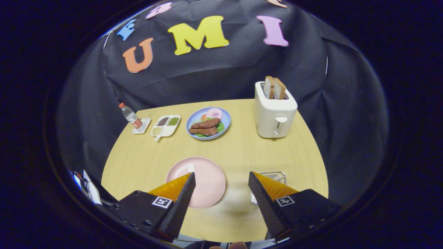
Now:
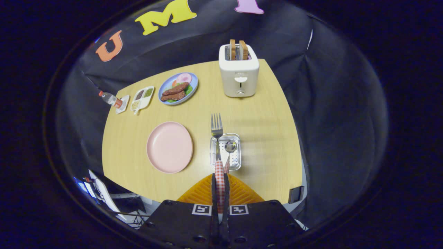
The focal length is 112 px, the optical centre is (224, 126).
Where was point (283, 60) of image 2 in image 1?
[304, 98]
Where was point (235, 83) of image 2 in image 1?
[274, 123]
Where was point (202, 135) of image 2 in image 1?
[235, 175]
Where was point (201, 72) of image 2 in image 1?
[232, 109]
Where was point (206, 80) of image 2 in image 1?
[237, 118]
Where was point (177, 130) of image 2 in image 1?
[208, 166]
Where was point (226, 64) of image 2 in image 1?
[267, 102]
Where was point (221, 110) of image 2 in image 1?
[254, 151]
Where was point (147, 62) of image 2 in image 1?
[174, 88]
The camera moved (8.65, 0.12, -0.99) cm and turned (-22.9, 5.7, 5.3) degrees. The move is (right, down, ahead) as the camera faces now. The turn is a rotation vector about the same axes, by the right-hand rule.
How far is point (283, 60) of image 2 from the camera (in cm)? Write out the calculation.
In image 1: (304, 98)
Lens distortion: too large to triangulate
Depth by eye ≈ 57.8 cm
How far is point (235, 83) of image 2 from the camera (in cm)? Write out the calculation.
In image 1: (274, 123)
Lens distortion: too large to triangulate
Depth by eye ≈ 33.0 cm
